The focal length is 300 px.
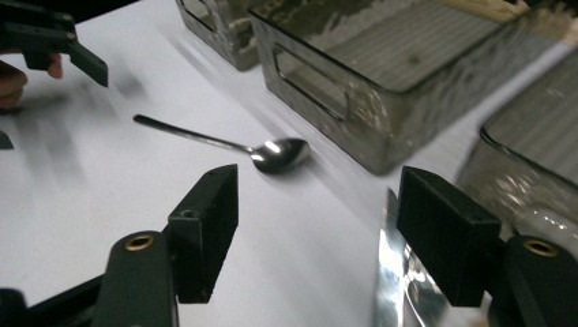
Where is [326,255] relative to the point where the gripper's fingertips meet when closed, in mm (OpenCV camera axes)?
(14, 50, 70)

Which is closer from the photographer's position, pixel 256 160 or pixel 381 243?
pixel 381 243

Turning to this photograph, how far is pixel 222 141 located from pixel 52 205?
14.4cm

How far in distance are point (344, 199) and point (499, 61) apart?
0.488ft

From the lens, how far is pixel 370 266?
0.175m

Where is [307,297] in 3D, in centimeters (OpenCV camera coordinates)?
(1.1, 7.7, 16.8)

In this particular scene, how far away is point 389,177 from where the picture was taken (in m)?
0.211

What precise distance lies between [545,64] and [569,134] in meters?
0.088

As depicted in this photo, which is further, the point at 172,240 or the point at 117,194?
the point at 117,194

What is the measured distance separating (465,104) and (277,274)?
18.4 cm

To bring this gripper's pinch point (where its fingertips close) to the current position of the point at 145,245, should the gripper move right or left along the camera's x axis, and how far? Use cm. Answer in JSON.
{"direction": "left", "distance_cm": 4.0}

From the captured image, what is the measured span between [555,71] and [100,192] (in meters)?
0.316

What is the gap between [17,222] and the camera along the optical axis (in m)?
0.229

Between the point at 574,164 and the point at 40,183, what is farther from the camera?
the point at 40,183

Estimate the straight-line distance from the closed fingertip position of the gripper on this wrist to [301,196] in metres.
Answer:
0.099

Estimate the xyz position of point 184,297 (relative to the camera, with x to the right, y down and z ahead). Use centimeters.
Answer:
(-2.5, 3.3, 7.2)

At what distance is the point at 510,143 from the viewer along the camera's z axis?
213mm

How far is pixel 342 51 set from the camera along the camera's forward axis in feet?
1.023

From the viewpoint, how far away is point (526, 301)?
2.03 inches

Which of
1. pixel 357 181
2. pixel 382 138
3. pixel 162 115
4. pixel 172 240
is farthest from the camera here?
pixel 162 115

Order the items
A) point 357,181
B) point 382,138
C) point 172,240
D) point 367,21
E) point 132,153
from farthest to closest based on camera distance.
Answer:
1. point 367,21
2. point 132,153
3. point 357,181
4. point 382,138
5. point 172,240

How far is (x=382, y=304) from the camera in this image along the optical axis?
0.161m

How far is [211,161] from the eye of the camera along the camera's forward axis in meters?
0.241

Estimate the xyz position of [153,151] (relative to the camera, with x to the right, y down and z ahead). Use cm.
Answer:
(-11.8, -1.0, 25.7)

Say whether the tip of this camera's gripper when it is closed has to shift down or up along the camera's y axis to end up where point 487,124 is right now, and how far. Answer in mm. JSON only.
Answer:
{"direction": "up", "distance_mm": 24}

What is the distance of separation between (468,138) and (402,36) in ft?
0.492

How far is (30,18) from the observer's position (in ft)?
0.843
